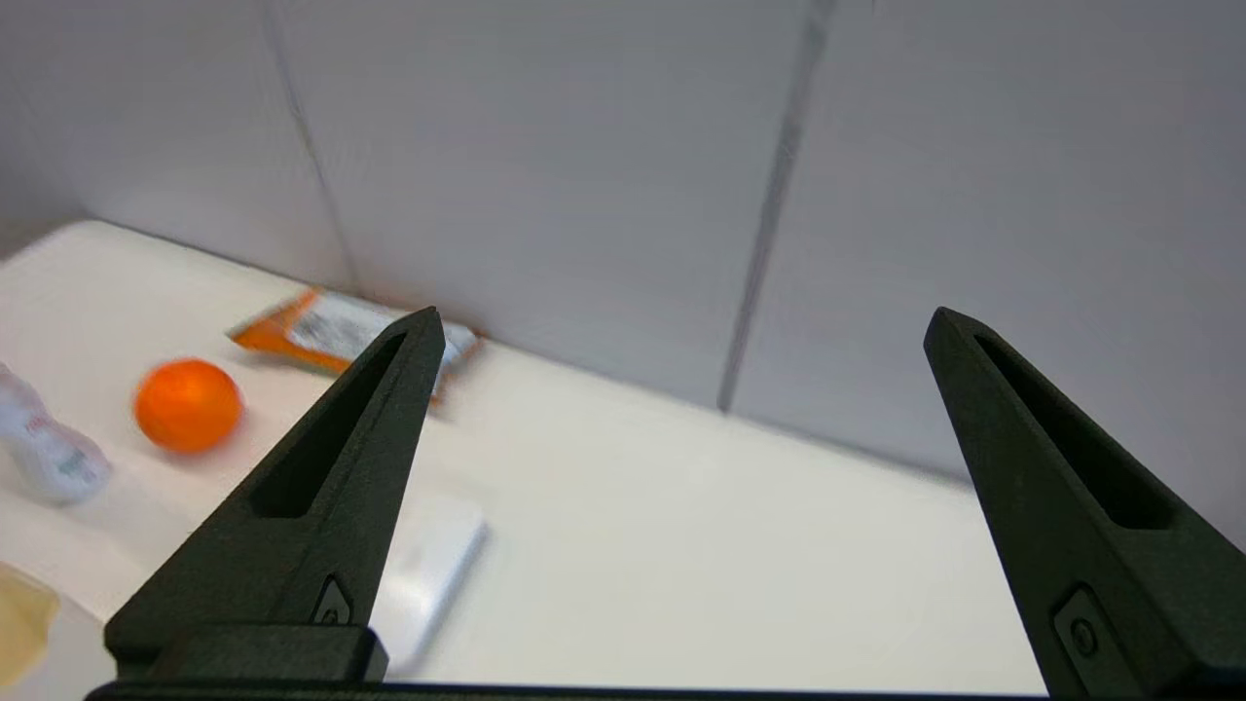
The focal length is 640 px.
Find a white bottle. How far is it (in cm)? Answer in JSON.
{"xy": [58, 459], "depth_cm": 50.4}
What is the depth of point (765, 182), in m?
0.45
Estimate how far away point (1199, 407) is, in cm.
43.1
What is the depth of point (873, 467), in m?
0.62
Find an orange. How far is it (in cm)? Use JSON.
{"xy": [188, 402], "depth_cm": 53.0}
